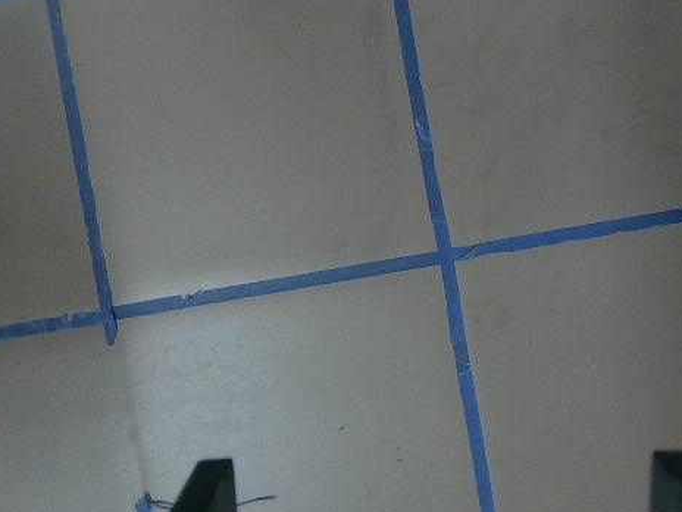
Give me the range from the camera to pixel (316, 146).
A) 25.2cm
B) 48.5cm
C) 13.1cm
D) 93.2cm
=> B)
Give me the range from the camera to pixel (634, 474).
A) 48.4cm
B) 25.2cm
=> A)
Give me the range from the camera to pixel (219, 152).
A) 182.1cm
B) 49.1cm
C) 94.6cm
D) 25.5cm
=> B)
